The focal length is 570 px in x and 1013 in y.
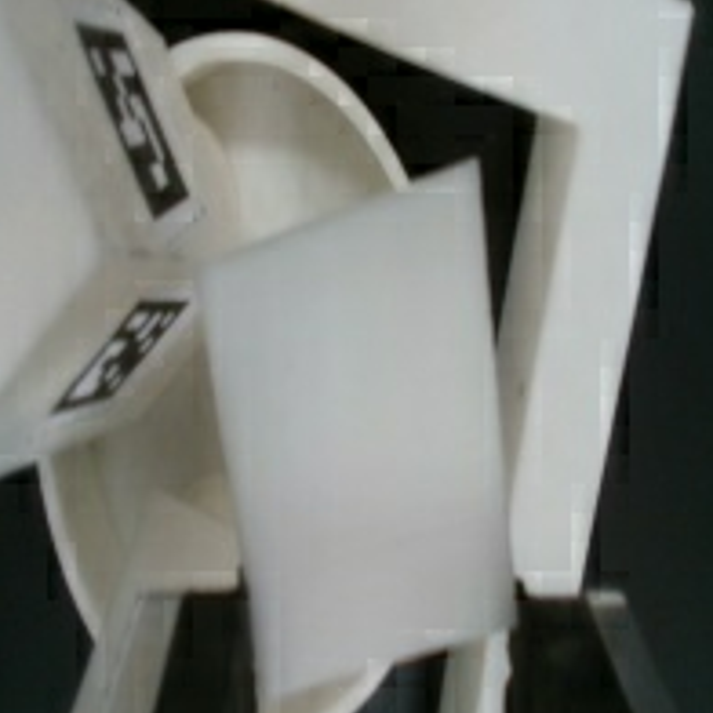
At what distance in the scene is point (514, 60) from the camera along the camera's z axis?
0.123m

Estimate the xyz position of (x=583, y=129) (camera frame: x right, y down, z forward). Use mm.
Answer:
(50, -28, 127)

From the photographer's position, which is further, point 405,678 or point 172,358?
point 405,678

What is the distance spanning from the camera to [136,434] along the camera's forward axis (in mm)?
165

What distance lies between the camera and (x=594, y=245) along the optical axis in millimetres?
131

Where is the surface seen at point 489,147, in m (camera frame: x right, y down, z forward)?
(0.036, -0.032, 0.156)

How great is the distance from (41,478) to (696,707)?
7.83 inches

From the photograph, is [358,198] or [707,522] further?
[707,522]

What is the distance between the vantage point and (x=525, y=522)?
141mm

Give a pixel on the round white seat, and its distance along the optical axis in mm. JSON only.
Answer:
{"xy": [278, 132], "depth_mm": 148}

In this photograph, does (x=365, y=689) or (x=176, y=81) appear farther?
(x=365, y=689)

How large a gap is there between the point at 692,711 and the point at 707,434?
0.052 metres

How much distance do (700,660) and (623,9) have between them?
0.397 feet

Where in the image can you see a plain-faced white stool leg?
(369, 423)

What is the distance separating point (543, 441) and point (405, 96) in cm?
6.1

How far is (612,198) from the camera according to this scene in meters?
0.129

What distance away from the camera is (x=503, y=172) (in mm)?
157

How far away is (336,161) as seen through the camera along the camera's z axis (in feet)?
0.484

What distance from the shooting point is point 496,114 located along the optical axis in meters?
0.154
